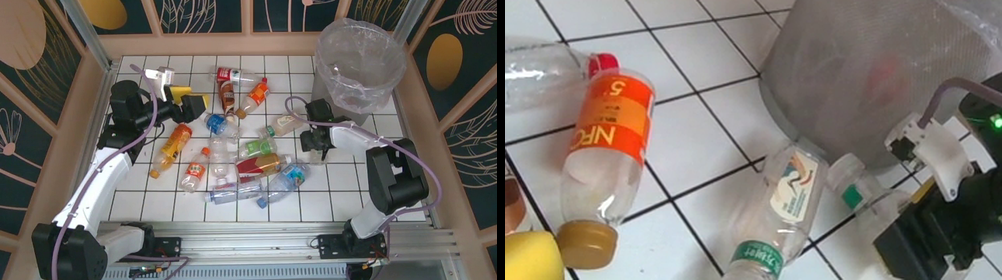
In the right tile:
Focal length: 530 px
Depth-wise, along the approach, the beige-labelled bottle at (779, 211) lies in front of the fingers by 26.3 centimetres.
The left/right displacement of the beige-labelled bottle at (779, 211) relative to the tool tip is 2.9 centimetres left.
